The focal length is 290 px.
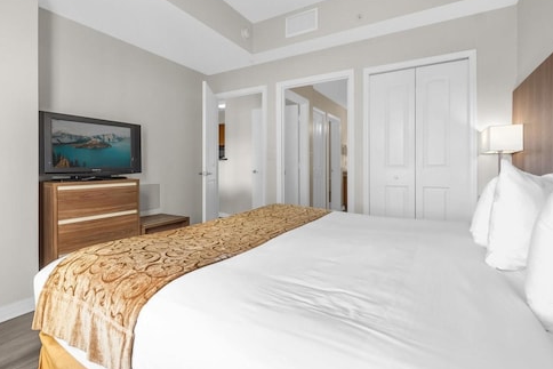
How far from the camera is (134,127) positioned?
3.11 metres

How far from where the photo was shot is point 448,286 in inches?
38.0

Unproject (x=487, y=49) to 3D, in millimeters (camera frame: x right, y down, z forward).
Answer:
(2005, -1301, 2868)

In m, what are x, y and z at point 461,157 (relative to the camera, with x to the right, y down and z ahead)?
(1.84, -0.29, 3.05)

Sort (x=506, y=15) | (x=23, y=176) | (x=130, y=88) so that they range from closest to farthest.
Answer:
1. (x=23, y=176)
2. (x=506, y=15)
3. (x=130, y=88)

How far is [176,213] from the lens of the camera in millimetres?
3938

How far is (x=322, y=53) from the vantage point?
363 centimetres

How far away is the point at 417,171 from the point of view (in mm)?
3239

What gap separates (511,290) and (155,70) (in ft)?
12.9

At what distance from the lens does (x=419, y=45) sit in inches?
123

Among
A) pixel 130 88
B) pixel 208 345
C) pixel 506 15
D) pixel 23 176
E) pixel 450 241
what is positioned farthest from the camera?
pixel 130 88

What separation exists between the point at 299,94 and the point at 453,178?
278 cm

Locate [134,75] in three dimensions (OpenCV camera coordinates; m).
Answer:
(-1.71, -1.31, 3.32)

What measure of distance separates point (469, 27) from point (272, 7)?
2.05m

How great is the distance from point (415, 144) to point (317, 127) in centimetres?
284

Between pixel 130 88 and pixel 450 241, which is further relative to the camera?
pixel 130 88

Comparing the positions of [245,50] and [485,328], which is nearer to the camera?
[485,328]

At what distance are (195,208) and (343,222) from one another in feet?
9.08

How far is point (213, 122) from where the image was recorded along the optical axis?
3.42 metres

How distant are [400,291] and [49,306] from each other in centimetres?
124

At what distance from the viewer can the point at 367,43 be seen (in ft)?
11.1

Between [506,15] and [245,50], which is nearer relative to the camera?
[506,15]

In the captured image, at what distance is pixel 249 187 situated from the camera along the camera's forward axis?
5.25 metres
